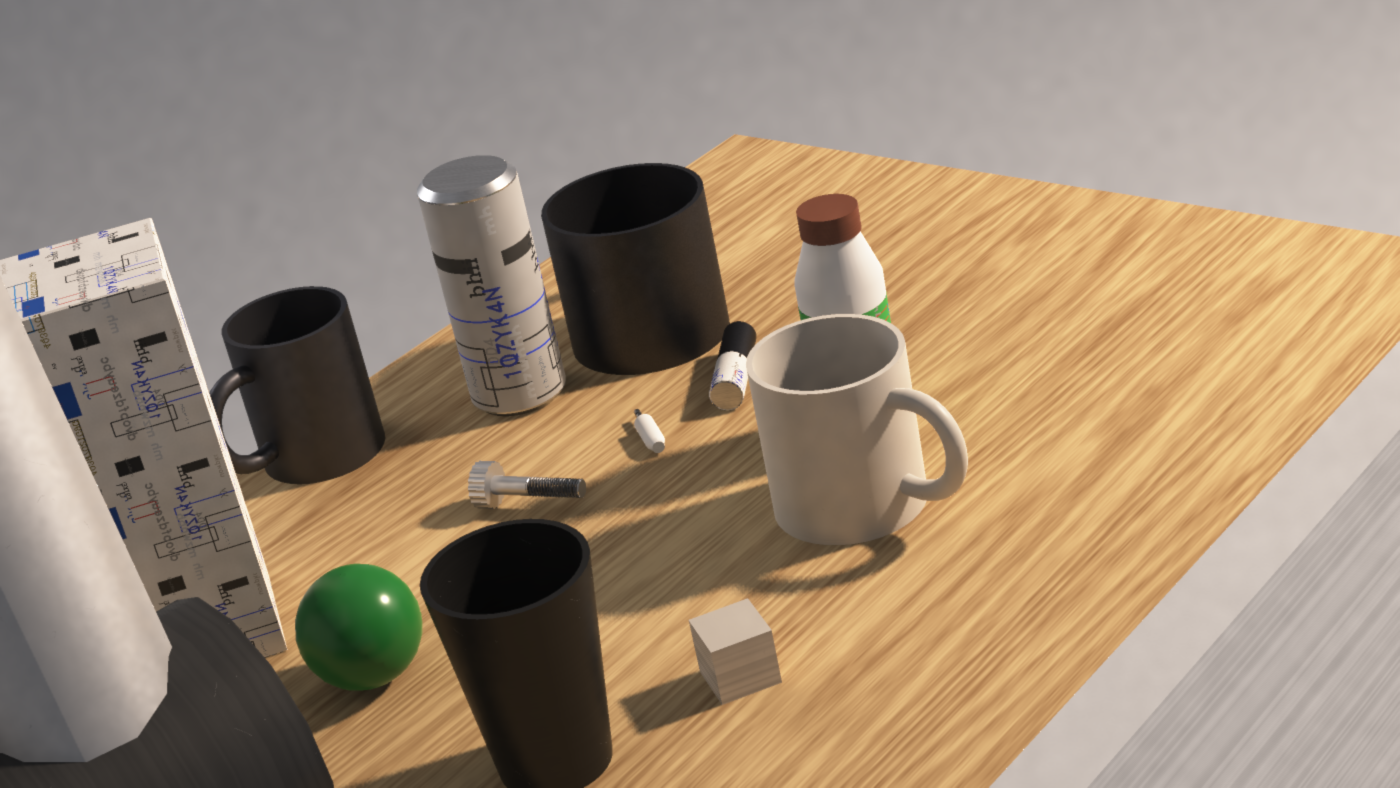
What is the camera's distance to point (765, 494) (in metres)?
1.10

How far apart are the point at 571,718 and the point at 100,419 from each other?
9.89 inches

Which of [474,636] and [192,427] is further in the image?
[192,427]

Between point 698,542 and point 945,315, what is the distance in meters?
0.23

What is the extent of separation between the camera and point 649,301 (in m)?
1.21

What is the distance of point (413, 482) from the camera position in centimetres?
117.1

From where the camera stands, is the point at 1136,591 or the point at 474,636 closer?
the point at 474,636

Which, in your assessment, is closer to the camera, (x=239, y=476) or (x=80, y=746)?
(x=80, y=746)

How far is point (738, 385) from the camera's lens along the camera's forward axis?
46.04 inches

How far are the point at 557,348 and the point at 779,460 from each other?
8.52 inches

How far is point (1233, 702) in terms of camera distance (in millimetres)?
564

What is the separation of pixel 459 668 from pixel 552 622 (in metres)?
0.05

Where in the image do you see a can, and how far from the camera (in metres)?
(492, 284), 1.171 metres

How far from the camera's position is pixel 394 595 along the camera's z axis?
995 mm

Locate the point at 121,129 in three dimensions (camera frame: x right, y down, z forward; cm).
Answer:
(-100.0, -45.7, 388.9)

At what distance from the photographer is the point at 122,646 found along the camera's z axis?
2.467ft

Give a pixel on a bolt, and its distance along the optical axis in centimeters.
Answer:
[498, 485], 112.4 centimeters

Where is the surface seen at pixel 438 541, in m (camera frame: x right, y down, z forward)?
(-0.130, 0.073, 1.116)

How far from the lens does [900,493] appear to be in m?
1.05
